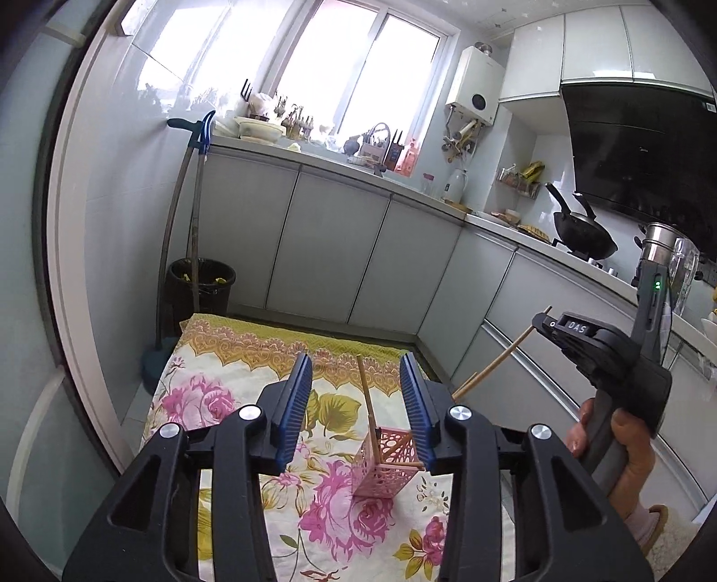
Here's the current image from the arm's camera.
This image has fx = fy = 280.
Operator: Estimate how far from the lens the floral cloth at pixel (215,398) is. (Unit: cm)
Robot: The depth is 40.9 cm.
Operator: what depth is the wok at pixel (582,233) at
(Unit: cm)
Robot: I'd estimate 79.2 cm.
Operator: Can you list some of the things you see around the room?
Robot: I see a window, pale cabinets, a counter, a black pan, a wall-mounted heater, a bin and some long-handled cleaning tools.
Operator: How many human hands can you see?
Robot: I can see one human hand.
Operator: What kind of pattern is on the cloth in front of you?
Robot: It has large pink flowers and leaves on a white background.
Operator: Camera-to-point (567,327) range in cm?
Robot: Looks like 17.2 cm.
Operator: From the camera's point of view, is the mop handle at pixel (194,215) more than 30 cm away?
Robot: Yes.
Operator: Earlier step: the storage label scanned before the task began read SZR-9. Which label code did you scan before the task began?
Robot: The label code I scanned was SZR-9.
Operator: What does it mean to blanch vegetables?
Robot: Boil briefly, then cool in ice water
